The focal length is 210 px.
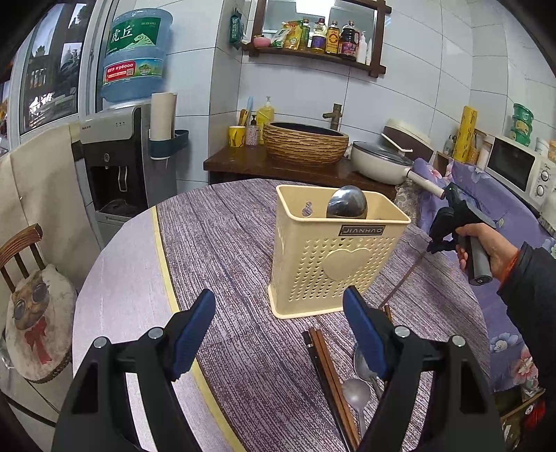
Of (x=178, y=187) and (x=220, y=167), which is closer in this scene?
(x=220, y=167)

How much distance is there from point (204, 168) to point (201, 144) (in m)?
0.116

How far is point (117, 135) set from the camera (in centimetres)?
49.0

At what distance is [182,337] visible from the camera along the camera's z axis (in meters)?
0.072

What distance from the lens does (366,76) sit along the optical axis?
867 mm

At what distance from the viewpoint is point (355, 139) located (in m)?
1.088

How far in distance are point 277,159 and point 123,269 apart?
733 millimetres

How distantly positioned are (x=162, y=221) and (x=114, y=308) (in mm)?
221

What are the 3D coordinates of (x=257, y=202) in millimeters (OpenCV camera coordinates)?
(-52, -77, 518)

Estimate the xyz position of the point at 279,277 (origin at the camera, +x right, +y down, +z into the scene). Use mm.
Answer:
(1, 49, 234)

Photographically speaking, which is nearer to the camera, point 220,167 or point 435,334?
point 435,334

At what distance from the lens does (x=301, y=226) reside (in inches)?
6.94

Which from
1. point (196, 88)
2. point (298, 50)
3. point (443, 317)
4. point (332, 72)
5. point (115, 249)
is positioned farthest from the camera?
point (332, 72)

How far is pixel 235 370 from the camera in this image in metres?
0.196

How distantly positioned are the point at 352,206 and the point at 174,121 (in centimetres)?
67.3

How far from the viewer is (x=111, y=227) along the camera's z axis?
2.302 ft

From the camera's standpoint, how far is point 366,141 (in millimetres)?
1086

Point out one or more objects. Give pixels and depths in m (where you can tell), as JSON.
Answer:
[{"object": "white pan", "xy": [378, 161], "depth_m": 0.718}, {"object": "steel ladle bowl", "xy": [346, 203], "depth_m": 0.185}, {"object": "water dispenser", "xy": [115, 163]}, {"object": "chopstick", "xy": [405, 278], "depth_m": 0.348}, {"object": "cushion", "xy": [38, 316]}, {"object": "purple-grey striped cloth", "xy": [222, 243], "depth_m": 0.370}]
